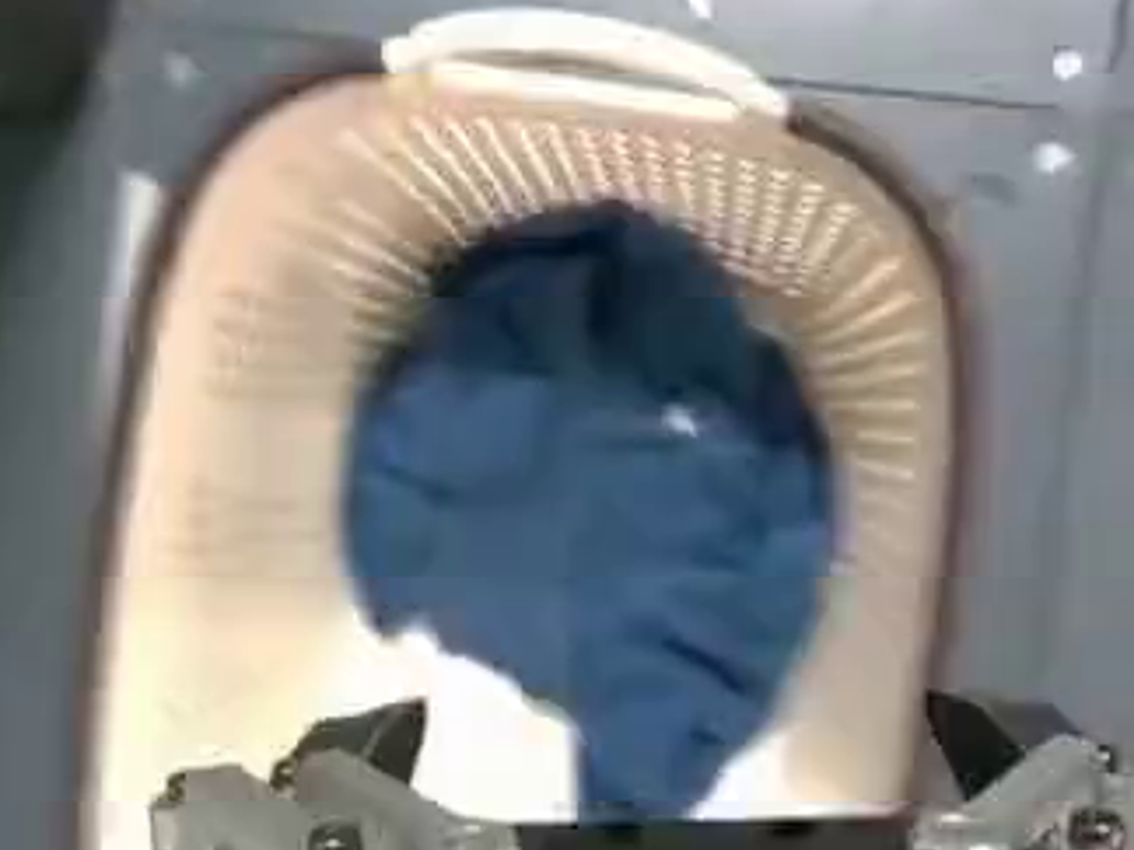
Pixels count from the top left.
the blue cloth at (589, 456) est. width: 192 mm
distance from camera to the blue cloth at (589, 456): 446 mm
